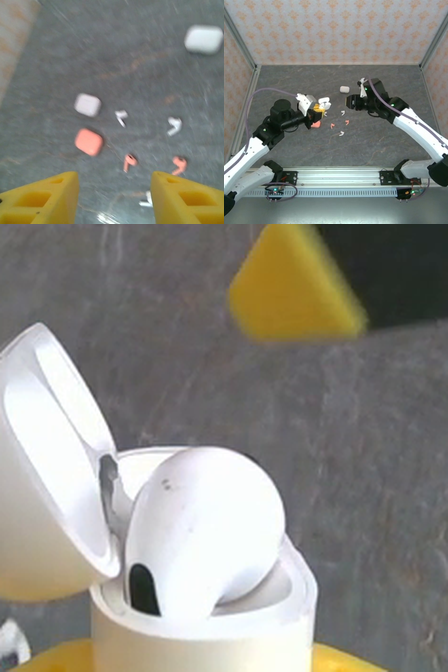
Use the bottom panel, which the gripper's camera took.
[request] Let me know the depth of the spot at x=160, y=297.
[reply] About 63 cm.
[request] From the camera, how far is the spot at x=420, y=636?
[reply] Roughly 44 cm from the viewpoint.
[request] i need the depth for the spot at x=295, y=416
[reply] It's 55 cm away.
